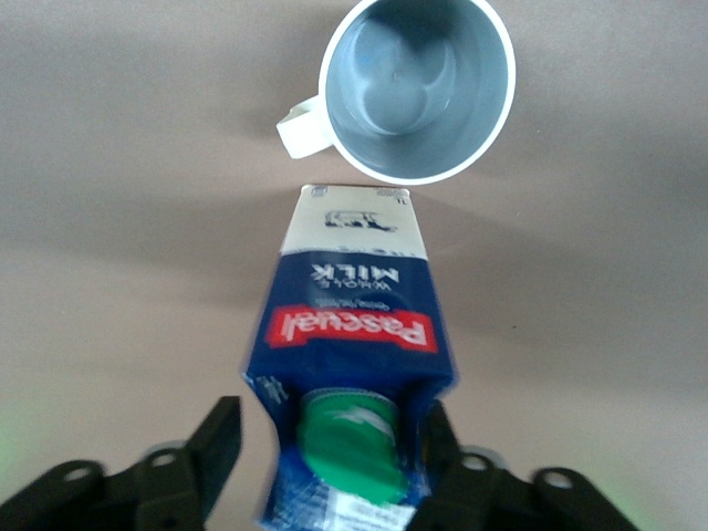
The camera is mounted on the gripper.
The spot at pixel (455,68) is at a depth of 254 mm.
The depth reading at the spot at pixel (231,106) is 273 mm.
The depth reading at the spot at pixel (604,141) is 283 mm.
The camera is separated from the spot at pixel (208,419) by 137 mm.
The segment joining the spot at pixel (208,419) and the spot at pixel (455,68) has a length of 231 mm.
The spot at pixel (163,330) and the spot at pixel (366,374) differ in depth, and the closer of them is the spot at pixel (366,374).
